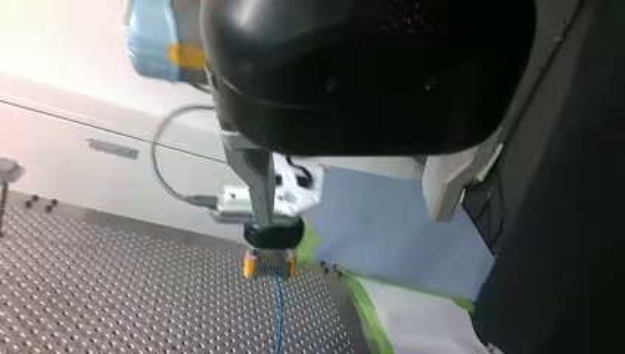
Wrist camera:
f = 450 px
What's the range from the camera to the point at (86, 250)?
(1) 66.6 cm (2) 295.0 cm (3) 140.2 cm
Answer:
1
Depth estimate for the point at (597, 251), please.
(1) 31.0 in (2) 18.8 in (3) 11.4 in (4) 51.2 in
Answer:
1
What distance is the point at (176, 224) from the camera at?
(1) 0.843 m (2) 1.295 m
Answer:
2
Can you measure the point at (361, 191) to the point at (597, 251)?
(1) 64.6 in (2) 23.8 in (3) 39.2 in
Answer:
2
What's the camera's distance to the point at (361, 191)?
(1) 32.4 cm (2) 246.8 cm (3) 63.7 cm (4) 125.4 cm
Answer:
4
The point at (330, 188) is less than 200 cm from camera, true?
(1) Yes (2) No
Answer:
1
